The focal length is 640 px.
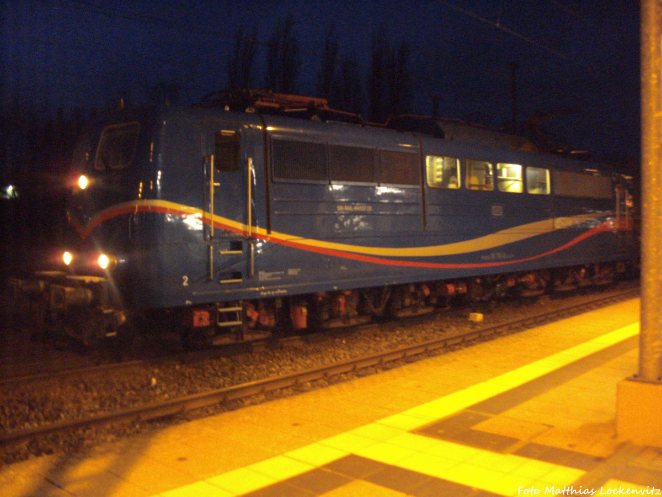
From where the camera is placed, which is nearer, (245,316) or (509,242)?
(245,316)

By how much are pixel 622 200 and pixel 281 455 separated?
52.3 ft

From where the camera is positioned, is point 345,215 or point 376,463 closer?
point 376,463

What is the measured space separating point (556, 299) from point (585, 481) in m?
12.7

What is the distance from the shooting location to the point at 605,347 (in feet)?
32.1

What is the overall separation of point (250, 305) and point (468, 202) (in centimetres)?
507

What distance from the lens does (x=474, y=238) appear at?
40.7ft

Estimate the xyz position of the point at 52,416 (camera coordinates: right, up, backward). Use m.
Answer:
(-2.83, -1.70, -6.51)

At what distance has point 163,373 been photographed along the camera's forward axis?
27.1 ft

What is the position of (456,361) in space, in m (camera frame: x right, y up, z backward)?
(1.81, -1.62, -9.23)

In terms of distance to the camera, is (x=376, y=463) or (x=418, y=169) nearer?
(x=376, y=463)

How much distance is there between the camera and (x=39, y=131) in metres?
25.2

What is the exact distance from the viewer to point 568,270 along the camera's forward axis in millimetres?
17109

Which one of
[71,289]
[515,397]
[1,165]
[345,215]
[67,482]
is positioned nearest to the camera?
[67,482]

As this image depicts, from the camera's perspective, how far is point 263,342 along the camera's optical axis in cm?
973

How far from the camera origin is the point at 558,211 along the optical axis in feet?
49.5

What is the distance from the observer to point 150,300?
7.84 m

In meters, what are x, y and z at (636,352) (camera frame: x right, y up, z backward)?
(4.42, -1.51, -9.27)

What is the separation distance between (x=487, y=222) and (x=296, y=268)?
508 centimetres

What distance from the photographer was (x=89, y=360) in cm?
873

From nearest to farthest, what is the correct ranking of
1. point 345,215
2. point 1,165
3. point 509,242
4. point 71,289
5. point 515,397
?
point 515,397
point 71,289
point 345,215
point 509,242
point 1,165

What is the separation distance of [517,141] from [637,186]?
7.70 metres

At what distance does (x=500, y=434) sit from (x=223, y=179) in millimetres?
4765
